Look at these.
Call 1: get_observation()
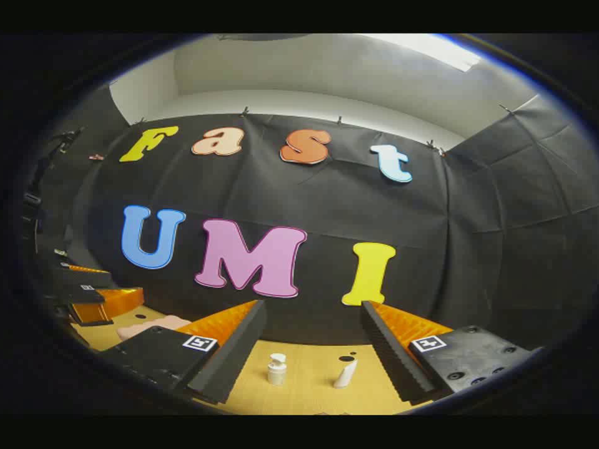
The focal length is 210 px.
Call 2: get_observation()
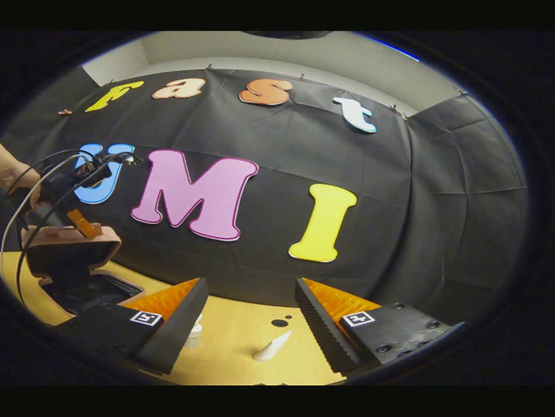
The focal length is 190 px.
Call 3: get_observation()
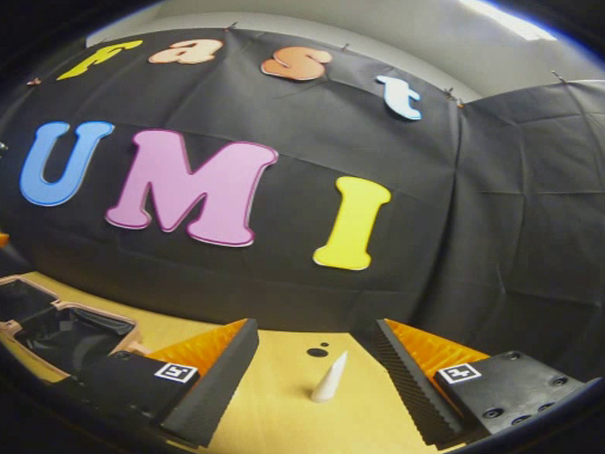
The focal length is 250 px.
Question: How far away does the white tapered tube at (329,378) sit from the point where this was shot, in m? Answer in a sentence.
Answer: It's about 0.325 metres away.

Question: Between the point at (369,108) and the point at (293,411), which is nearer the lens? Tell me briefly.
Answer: The point at (293,411).

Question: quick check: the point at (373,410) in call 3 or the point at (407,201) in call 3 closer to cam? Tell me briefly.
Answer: Looks like the point at (373,410) in call 3.

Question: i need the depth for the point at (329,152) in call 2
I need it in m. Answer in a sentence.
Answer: The point at (329,152) in call 2 sits about 0.599 metres away.

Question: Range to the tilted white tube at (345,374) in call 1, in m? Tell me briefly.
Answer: Around 0.350 metres.

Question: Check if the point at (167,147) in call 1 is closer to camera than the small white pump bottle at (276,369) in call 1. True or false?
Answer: False.

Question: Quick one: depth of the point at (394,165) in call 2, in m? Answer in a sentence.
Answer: The depth is 0.655 metres.

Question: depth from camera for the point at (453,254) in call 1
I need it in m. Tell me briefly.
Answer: Roughly 0.683 metres.

